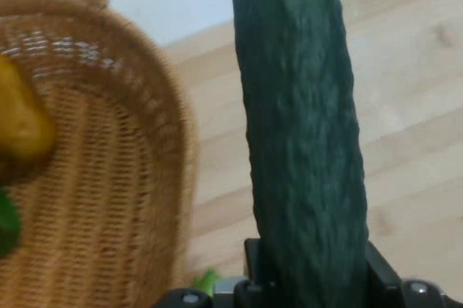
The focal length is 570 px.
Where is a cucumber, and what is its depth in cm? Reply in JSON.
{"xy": [300, 130], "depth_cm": 14.3}
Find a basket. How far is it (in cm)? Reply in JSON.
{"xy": [94, 215], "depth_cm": 44.0}
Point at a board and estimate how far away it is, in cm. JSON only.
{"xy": [441, 130], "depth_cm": 43.1}
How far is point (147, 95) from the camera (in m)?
0.437
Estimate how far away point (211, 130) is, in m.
0.453
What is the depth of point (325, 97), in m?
0.144
